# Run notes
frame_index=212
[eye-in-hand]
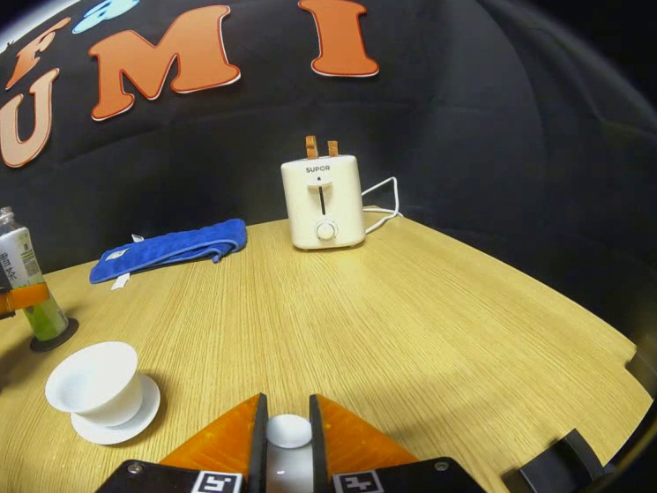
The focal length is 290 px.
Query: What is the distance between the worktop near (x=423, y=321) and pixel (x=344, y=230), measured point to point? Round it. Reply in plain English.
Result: ~24 centimeters
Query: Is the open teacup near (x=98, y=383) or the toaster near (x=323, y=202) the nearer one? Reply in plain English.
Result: The closer one is the open teacup.
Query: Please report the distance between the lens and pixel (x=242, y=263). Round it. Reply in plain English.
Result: Estimated at 46 centimeters.
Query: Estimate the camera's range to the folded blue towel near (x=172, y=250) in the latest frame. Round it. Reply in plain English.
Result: Roughly 48 centimeters.
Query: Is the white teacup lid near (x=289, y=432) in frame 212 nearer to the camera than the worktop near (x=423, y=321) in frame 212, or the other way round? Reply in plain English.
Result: Should be the white teacup lid.
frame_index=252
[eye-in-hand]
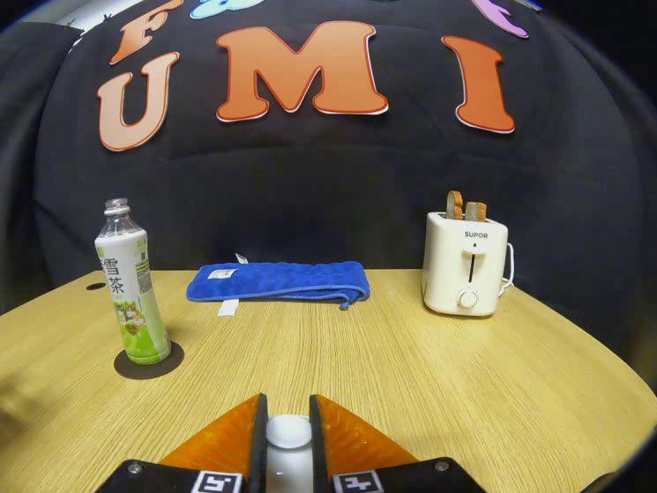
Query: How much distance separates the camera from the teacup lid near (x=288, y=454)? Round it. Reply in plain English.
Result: Depth: 9 centimeters.
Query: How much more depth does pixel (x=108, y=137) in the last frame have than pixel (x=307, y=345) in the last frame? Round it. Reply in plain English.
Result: Roughly 17 centimeters.
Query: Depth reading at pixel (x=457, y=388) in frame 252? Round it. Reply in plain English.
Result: Estimated at 24 centimeters.
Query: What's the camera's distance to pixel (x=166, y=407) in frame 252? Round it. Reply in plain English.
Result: Its depth is about 19 centimeters.
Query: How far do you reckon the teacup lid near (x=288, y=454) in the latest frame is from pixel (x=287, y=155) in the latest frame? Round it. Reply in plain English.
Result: My estimate is 60 centimeters.
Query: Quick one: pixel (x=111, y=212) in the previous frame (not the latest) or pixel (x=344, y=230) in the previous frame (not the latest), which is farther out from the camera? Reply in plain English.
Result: Pixel (x=111, y=212) in the previous frame (not the latest) is the farther one.
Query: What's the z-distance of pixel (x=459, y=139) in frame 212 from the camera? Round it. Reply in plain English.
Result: It's roughly 61 centimeters from the lens.
